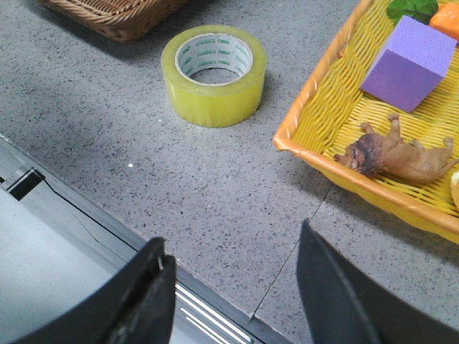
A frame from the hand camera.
Which object has the larger distance to the gripper's fingertips, the purple block at (412,64) or the bright yellow woven basket at (323,121)?
the purple block
The tape stays where it is. Does the bright yellow woven basket at (323,121) need to be moved left or right to reach it?
left
Assess: does a 30 inches forward motion of the gripper leave the fingertips short of the tape? Return a boolean.
false
Down or up: in the picture, where is the tape compared with the bright yellow woven basket at (323,121)?
up
